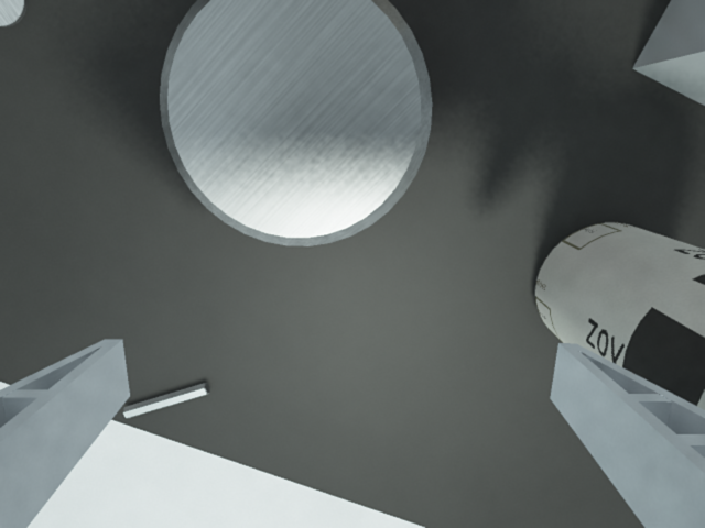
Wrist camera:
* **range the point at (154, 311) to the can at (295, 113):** 0.110 meters
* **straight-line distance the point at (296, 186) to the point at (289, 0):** 0.053 meters
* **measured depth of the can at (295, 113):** 0.137 meters
